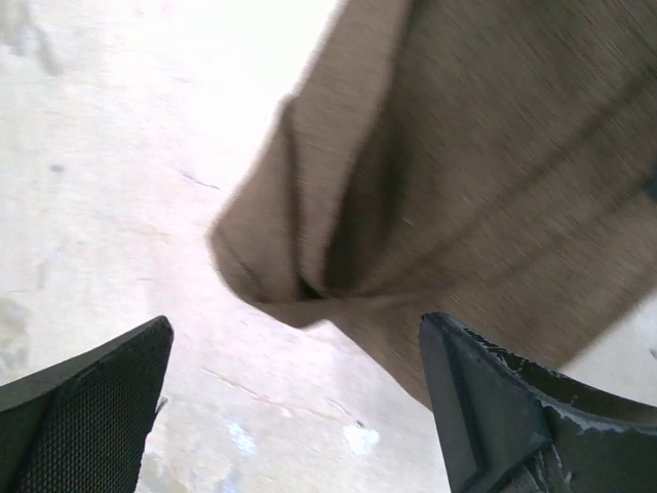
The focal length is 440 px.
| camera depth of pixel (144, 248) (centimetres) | 24.9 |
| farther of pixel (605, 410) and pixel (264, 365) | pixel (264, 365) |
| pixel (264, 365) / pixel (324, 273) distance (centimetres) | 7.2 |
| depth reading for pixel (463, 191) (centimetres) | 19.0 |
